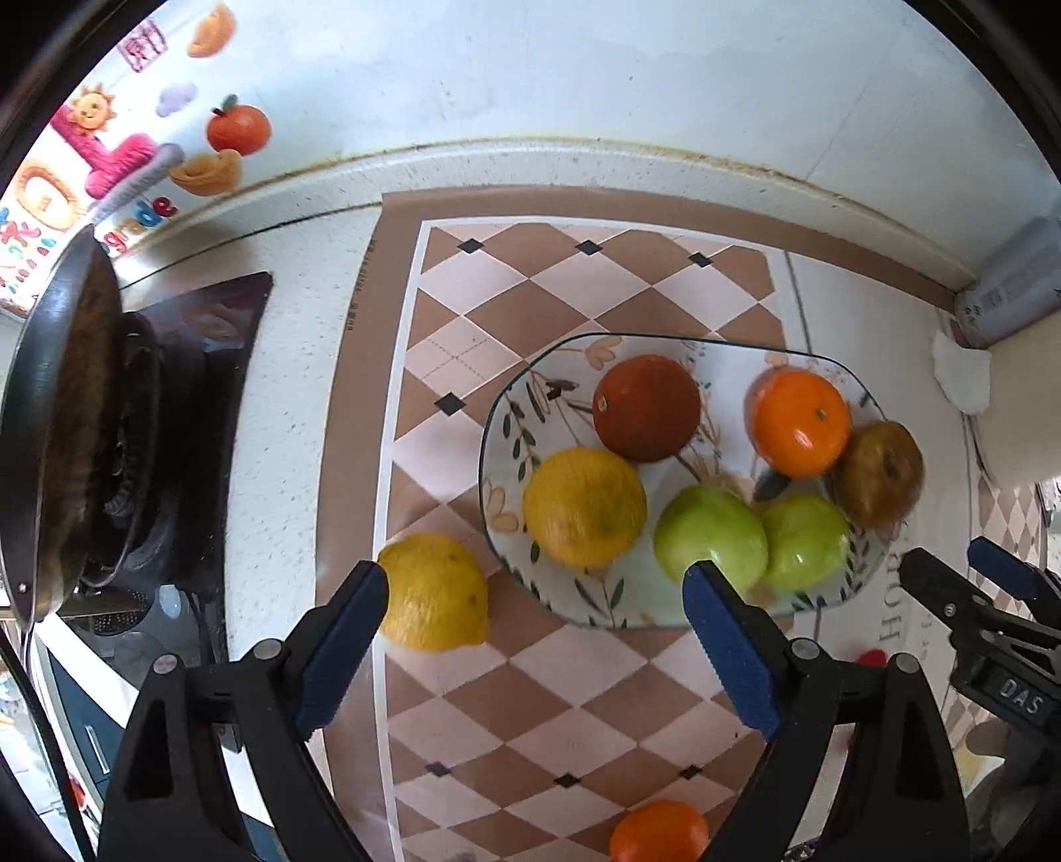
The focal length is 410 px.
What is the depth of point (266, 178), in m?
0.24
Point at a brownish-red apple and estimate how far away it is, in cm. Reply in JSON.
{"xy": [878, 471], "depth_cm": 16.7}
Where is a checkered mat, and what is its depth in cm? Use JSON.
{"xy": [504, 292], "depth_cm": 25.7}
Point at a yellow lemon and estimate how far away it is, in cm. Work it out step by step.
Pixel: (583, 508)
Opposite edges: (540, 547), (632, 464)
Size in the image = √((632 - 540)² + (547 - 464)²) = 124 px
Actual size ≈ 5.6 cm
Depth = focal length · actual size / size in the image = 410 · 5.6 / 124 = 18.5 cm
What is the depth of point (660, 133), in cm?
21.7
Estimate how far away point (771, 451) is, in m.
0.20
